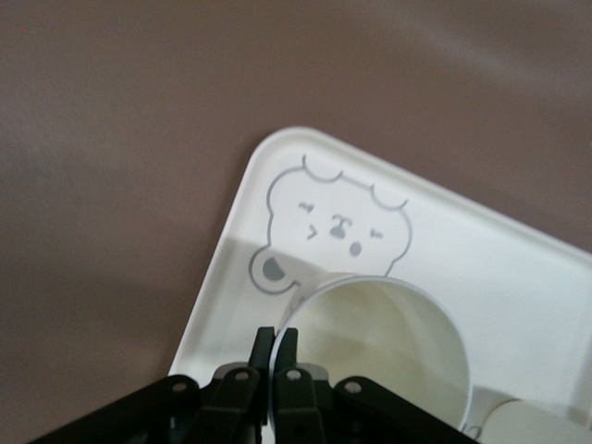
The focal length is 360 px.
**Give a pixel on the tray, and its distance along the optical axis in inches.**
(481,240), 10.0 inches

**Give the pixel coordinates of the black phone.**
This image doesn't seem to have a black phone in it.

